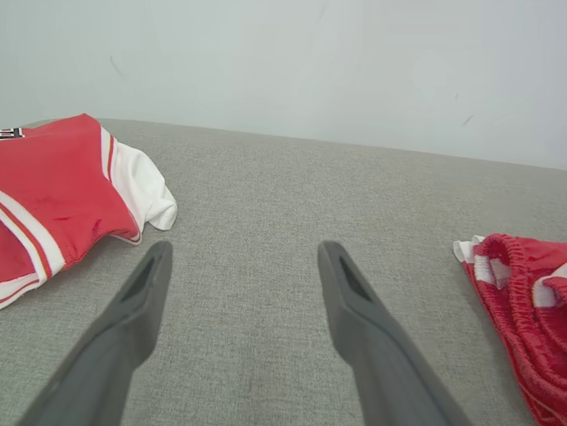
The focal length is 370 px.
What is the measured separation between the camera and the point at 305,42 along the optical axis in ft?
1.759

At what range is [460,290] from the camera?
25.5cm

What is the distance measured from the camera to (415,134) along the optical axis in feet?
2.031

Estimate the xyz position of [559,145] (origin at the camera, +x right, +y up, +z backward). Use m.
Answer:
(0.442, 0.109, -0.634)

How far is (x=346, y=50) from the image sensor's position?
1.789ft

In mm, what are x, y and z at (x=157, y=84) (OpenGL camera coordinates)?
(-199, 203, -563)

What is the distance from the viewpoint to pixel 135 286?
83 millimetres

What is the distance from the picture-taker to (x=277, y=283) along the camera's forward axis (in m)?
0.235

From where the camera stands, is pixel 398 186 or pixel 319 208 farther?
pixel 398 186

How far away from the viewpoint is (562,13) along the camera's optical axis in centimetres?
52.4

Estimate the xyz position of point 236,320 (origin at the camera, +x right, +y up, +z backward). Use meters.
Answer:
(-0.027, -0.062, -0.211)

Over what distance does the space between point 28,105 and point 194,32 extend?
31.7 centimetres

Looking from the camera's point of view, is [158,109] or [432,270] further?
[158,109]

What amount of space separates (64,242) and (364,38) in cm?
49.0

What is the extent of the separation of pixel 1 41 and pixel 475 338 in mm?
709

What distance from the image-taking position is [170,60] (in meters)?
0.543

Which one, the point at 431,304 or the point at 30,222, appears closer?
the point at 30,222

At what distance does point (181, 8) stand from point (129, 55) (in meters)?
0.108

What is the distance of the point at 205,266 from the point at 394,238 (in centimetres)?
14.4

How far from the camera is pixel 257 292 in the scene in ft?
0.746

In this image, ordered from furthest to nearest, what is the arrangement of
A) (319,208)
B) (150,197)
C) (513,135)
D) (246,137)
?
(513,135) > (246,137) > (319,208) > (150,197)

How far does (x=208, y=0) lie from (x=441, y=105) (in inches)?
14.99

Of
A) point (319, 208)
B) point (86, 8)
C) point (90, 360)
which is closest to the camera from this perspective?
point (90, 360)
